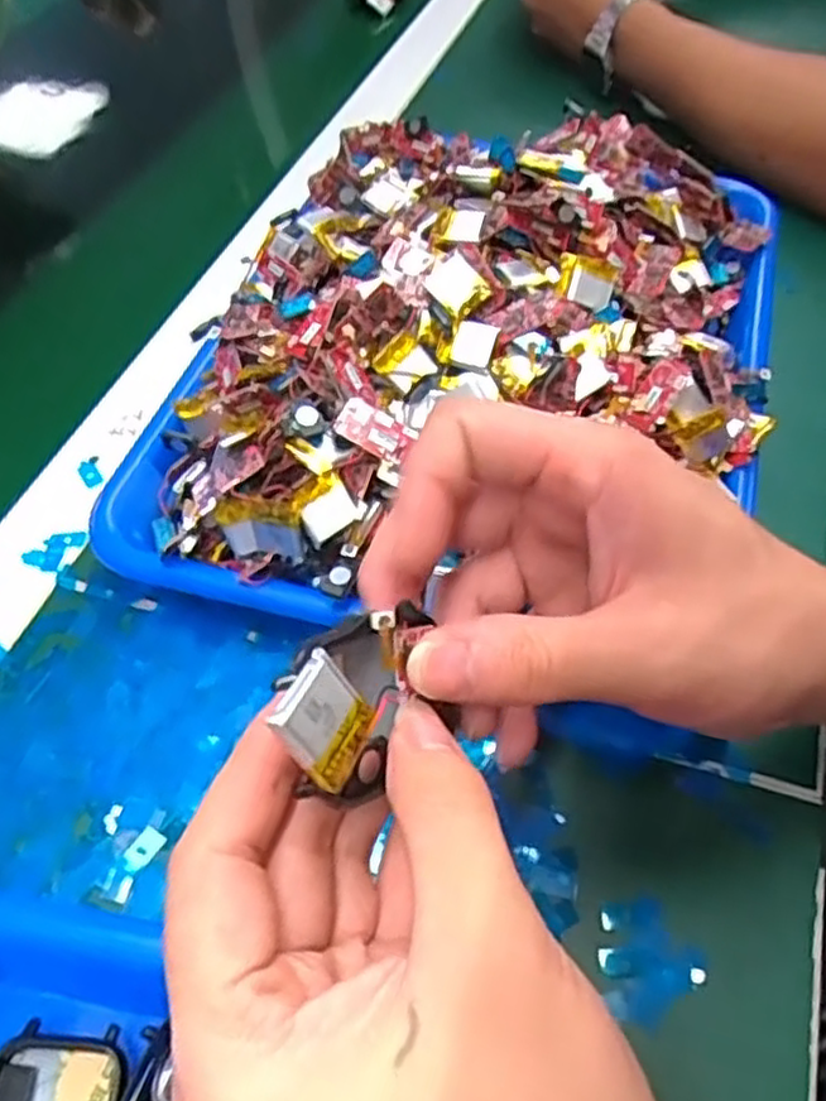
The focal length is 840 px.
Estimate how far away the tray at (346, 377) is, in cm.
37.4
